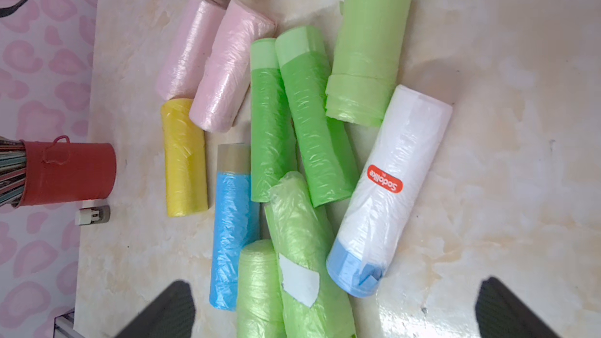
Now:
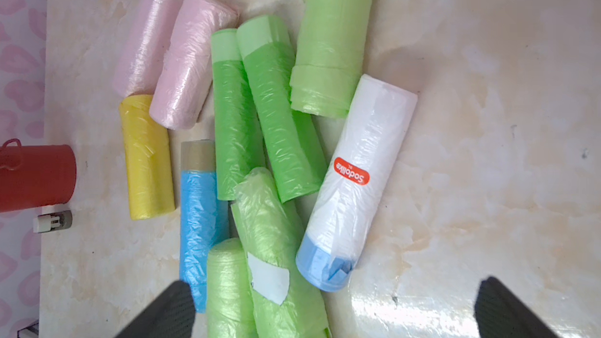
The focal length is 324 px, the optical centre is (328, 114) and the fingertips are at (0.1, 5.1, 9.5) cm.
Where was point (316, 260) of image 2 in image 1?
[347, 265]
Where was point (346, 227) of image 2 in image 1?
[378, 234]
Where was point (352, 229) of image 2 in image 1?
[384, 236]
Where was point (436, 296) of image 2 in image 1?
[467, 309]
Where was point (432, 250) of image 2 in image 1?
[464, 263]
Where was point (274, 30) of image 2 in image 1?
[311, 40]
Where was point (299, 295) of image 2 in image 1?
[328, 299]
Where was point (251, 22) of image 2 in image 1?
[290, 33]
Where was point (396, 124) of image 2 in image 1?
[430, 135]
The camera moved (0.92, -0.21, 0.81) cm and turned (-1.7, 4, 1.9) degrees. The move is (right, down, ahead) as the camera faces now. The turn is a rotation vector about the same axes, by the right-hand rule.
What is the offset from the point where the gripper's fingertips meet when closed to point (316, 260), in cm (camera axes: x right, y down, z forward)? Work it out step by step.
In image 1: (347, 265)
Lens distortion: small
With the camera's turn undone = (347, 265) rotated by (1.7, -4, -1.9) degrees = (329, 253)
Disparity in x = 329 − 316 = 13 px
Pixels from centre = 329 − 328 = 1 px
Depth = (focal length × move right − pixels from centre × move ahead) ÷ disparity = (324 × 0.92 − 1 × 0.81) ÷ 13 = (298.08 − 0.81) ÷ 13 = 297.27 ÷ 13 = 22.9 cm
Right of the camera ≈ -0.8 cm
Down from the camera ≈ 9.6 cm
From the fingertips = (right, down, depth) − fingertips = (-0.8, 9.6, 22.9) − (0.1, 5.1, 9.5) = (-0.9, 4.5, 13.4) cm
If I closed now, would that point be between the fingertips? no
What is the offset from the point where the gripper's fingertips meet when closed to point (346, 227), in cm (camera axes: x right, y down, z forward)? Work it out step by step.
In image 1: (378, 234)
Lens distortion: small
With the camera's turn undone = (378, 234) rotated by (1.7, -4, -1.9) degrees = (358, 221)
Disparity in x = 358 − 346 = 12 px
Pixels from centre = 358 − 328 = 30 px
Depth = (focal length × move right − pixels from centre × move ahead) ÷ disparity = (324 × 0.92 − 30 × 0.81) ÷ 12 = (298.08 − 24.3) ÷ 12 = 273.78 ÷ 12 = 22.8 cm
Right of the camera ≈ 1.3 cm
Down from the camera ≈ 7.4 cm
From the fingertips = (right, down, depth) − fingertips = (1.3, 7.4, 22.8) − (0.1, 5.1, 9.5) = (1.2, 2.3, 13.3) cm
If I closed now, would that point be between the fingertips? no
